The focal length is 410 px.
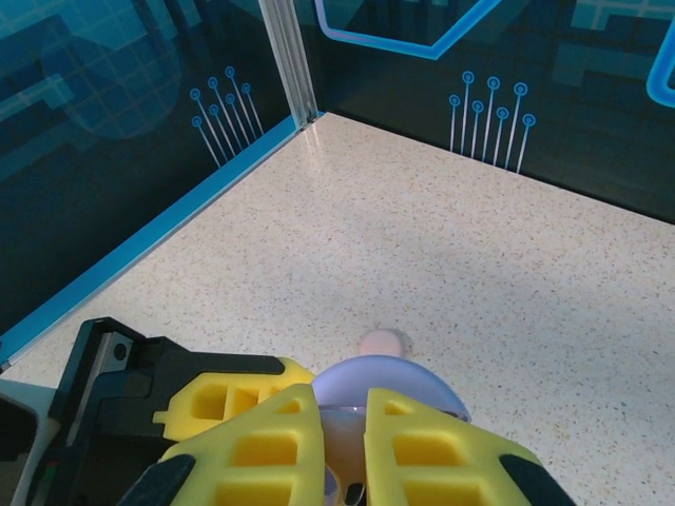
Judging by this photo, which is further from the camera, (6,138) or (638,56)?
(6,138)

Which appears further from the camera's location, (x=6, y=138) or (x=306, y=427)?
(x=6, y=138)

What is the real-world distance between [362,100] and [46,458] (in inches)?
27.66

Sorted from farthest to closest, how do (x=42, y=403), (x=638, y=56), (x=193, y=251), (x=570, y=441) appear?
1. (x=193, y=251)
2. (x=638, y=56)
3. (x=570, y=441)
4. (x=42, y=403)

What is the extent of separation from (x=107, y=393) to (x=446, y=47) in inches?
22.77

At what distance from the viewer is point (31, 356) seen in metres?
0.540

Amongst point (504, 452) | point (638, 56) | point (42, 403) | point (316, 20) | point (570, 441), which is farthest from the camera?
point (316, 20)

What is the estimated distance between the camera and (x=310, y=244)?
1.913 ft

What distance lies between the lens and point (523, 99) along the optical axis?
0.527m

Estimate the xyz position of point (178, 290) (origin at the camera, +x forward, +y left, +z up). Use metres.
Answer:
(0.570, 0.222, -0.046)

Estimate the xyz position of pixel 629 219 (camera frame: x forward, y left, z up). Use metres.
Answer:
(0.517, -0.367, 0.047)

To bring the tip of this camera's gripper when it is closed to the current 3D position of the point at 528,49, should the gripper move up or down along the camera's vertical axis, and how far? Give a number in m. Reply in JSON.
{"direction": "up", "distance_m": 0.281}

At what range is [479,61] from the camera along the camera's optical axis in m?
0.534

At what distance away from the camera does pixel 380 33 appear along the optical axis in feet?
1.993

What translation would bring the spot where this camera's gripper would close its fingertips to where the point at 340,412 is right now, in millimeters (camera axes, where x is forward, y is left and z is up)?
(3, 1, -2)

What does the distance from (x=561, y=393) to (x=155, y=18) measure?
683 millimetres

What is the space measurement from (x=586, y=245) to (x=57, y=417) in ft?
1.805

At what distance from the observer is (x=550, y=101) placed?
50.7 cm

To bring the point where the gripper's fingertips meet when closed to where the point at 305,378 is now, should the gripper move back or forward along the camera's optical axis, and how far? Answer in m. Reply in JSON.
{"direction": "forward", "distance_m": 0.034}

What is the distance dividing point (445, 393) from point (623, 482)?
36.0 cm

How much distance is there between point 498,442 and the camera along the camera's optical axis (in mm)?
66

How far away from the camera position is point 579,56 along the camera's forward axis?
454mm

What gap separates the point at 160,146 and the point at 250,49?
8.90 inches

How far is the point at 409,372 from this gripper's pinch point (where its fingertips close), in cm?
2.3

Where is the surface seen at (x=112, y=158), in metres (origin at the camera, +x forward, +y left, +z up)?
(0.602, 0.333, 0.145)

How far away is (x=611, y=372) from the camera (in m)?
0.406

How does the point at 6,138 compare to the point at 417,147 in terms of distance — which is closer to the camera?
the point at 6,138
